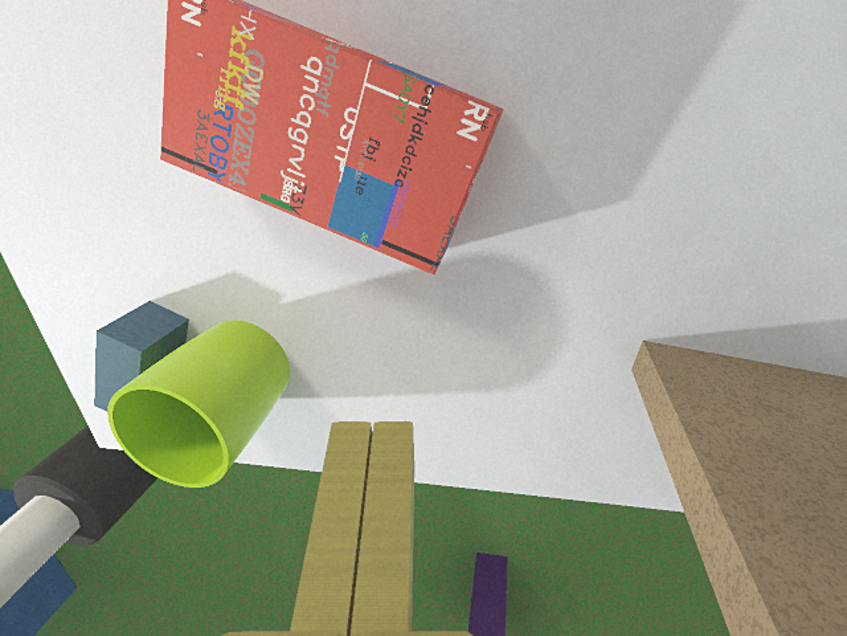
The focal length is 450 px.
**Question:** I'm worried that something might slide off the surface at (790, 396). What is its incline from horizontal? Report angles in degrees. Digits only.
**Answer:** 90

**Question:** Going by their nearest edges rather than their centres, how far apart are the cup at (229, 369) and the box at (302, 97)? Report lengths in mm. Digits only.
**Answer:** 95

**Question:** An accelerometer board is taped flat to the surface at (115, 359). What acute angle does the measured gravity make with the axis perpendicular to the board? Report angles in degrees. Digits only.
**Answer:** 0

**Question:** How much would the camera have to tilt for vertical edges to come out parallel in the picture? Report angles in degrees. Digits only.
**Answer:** 61

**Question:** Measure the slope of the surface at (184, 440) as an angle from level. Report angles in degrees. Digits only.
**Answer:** 89

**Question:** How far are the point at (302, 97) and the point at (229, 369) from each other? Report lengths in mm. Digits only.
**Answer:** 148

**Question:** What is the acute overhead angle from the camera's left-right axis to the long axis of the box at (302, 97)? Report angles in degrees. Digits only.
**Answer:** 20

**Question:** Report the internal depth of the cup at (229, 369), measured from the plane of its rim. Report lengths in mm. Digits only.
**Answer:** 76

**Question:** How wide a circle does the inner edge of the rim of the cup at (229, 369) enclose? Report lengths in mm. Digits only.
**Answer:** 64

